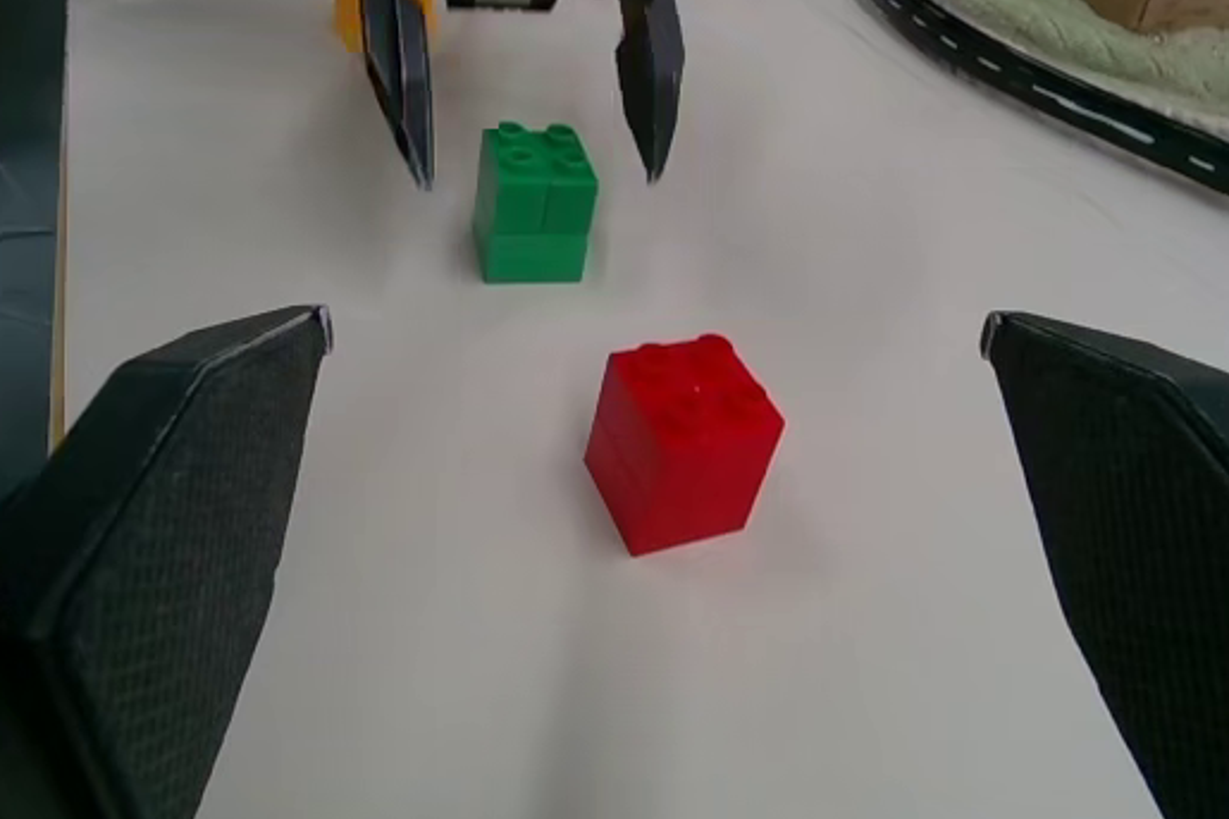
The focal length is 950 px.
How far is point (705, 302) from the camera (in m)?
0.285
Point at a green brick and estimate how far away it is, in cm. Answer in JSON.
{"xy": [509, 256], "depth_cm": 27.0}
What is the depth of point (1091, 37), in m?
0.476
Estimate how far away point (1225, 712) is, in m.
0.063
